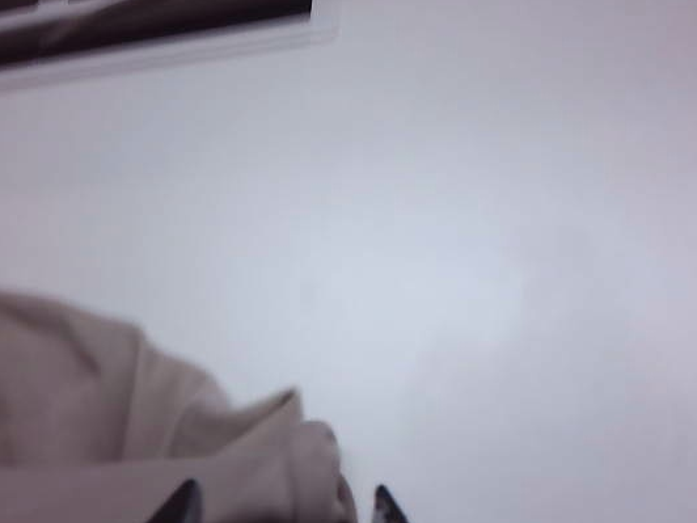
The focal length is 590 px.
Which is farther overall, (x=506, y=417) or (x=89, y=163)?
(x=89, y=163)

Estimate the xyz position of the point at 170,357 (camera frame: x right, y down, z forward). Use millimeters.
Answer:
(-71, 38, 238)

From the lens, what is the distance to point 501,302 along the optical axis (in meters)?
0.220

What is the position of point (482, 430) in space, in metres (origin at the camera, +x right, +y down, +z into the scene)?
(0.045, 0.057, 0.201)

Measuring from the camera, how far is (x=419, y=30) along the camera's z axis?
0.291 m

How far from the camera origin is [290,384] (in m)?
0.222

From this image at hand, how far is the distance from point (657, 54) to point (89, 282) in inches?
10.34

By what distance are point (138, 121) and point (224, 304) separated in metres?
0.120

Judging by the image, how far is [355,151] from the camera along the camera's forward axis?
10.38 inches

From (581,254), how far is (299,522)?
0.137 metres

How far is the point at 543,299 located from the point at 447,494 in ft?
0.250

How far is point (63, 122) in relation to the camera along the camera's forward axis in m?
0.314

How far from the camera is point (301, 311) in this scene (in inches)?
9.22

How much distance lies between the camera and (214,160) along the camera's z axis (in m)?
0.279

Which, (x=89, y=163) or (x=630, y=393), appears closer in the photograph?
(x=630, y=393)

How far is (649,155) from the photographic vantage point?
0.766 ft

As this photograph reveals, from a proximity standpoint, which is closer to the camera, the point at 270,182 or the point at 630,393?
the point at 630,393

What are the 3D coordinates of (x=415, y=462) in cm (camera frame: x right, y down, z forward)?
(2.3, 6.8, 20.1)

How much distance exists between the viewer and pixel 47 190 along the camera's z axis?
0.295 metres

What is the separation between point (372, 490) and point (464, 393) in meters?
0.045

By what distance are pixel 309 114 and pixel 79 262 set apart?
4.94 inches
